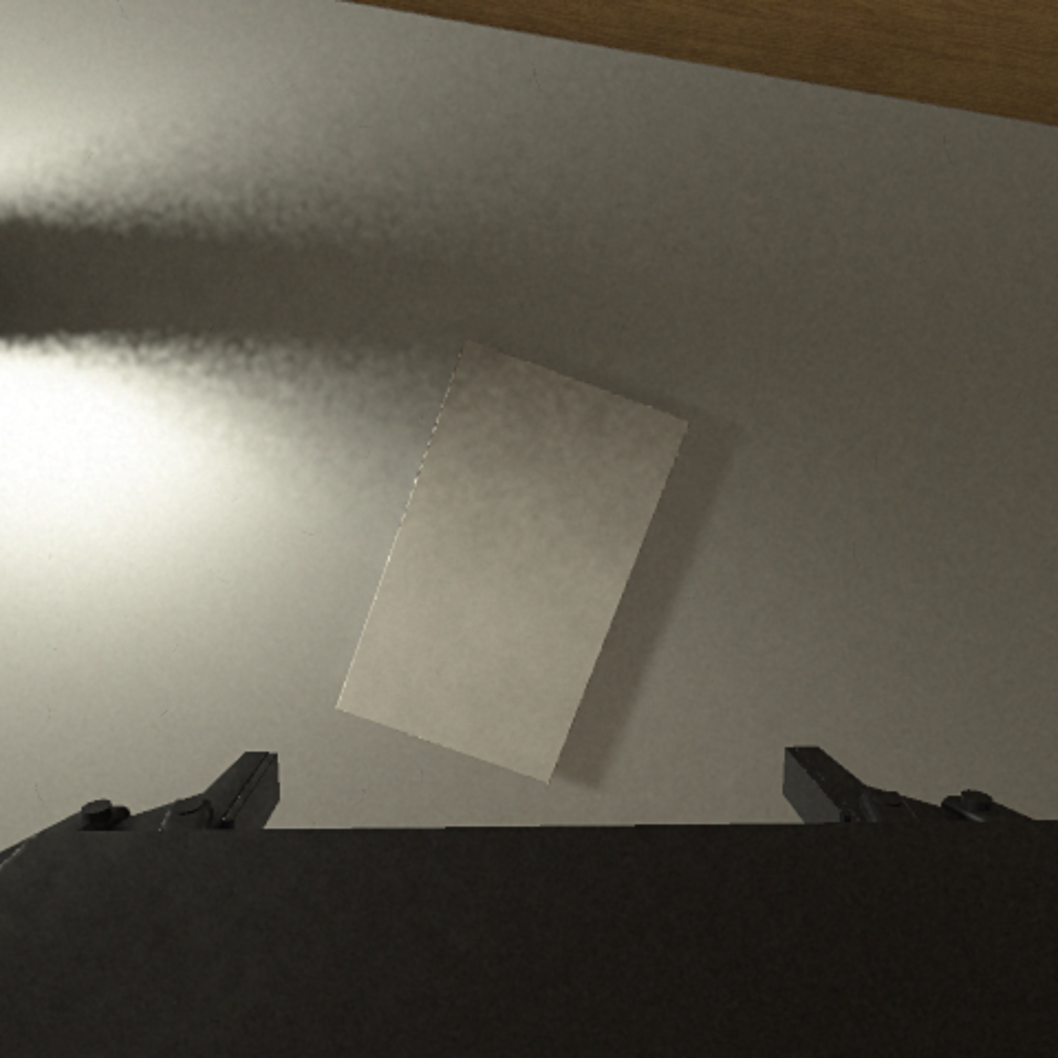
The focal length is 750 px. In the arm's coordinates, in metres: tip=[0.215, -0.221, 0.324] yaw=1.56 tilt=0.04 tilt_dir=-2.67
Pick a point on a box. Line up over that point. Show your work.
Box: pixel (510, 560)
Spot straight below the gripper: (520, 557)
Offset right in the image ≈ -0.006 m
Offset up in the image ≈ -0.002 m
Image right, in the arm's axes = (cos(yaw), sin(yaw)) = (cos(1.56), sin(1.56)) = (0.011, 1.000)
Image up, in the arm's axes = (-sin(yaw), cos(yaw)) = (-1.000, 0.011)
Move = offset right × image right + offset up × image up = -0.006 × (0.011, 1.000) + (-0.002) × (-1.000, 0.011) = (0.002, -0.006) m
New position = tip + move = (0.215, -0.221) + (0.002, -0.006) = (0.217, -0.227) m
Distance to move = √(0.002² + (-0.006)²) = 0.006 m
Already lined up (within 0.02 m)? 0.006 < 0.02, so yes
